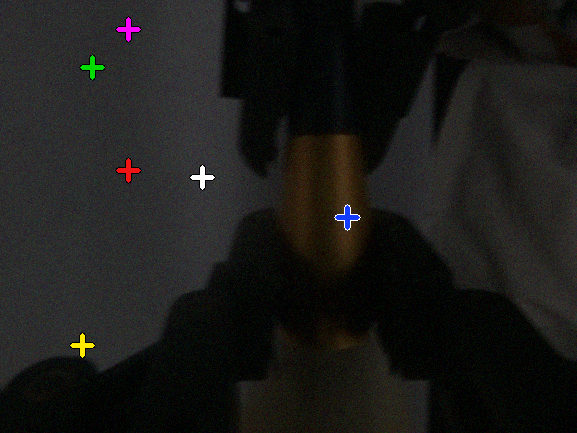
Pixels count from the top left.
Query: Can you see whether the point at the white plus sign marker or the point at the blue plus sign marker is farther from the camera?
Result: the point at the white plus sign marker
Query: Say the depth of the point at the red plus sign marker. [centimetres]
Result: 17.5 cm
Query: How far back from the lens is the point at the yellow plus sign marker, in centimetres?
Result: 16.2 cm
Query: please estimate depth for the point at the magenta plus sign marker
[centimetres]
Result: 18.2 cm
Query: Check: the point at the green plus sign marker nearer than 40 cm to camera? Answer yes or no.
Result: yes
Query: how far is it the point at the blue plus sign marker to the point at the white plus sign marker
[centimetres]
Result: 11.9 cm
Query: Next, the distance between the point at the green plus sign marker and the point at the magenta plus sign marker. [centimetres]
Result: 2.5 cm
